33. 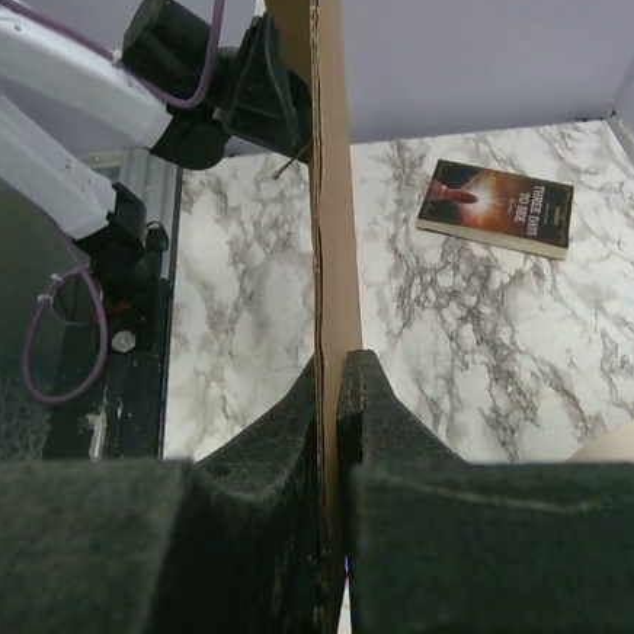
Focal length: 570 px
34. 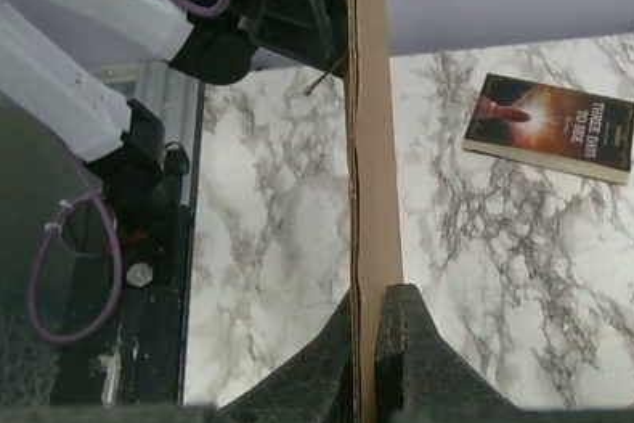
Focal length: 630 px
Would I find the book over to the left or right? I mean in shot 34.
right
